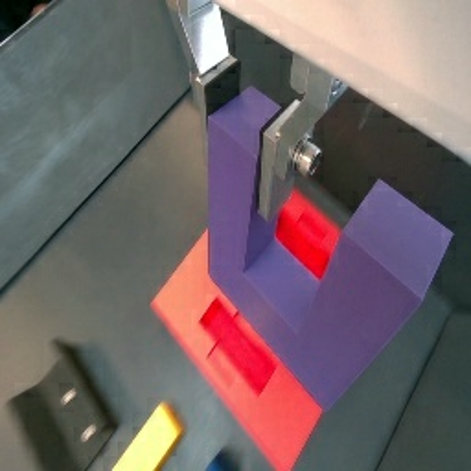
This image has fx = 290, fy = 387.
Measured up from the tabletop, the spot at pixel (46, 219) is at 2.0cm.
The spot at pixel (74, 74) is 9.5cm above the tabletop.
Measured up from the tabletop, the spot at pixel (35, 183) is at 5.1cm.
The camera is 43.1cm above the tabletop.
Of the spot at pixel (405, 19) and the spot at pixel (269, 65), the spot at pixel (269, 65) is lower.
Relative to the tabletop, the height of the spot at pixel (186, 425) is 0.0cm.
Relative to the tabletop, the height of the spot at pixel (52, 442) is 1.9cm.
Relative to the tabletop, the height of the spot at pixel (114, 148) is 1.9cm.
